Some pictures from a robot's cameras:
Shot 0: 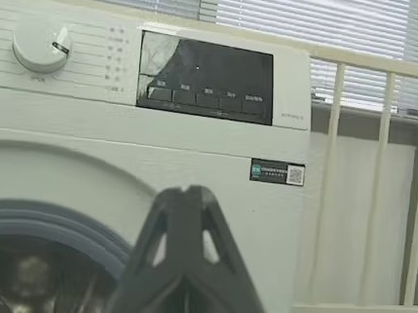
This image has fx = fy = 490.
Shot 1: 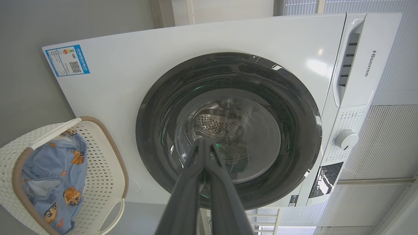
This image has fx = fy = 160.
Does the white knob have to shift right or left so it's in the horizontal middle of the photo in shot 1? left
